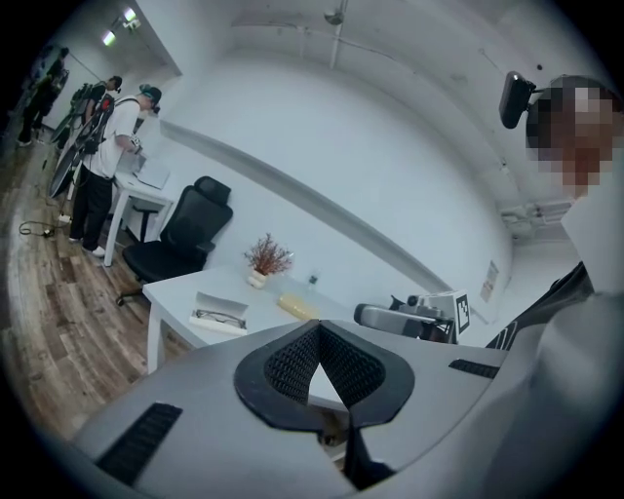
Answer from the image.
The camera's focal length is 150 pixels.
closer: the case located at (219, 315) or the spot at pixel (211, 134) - the case located at (219, 315)
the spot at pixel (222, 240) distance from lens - 47.0 in
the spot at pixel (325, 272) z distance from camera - 50.3 in
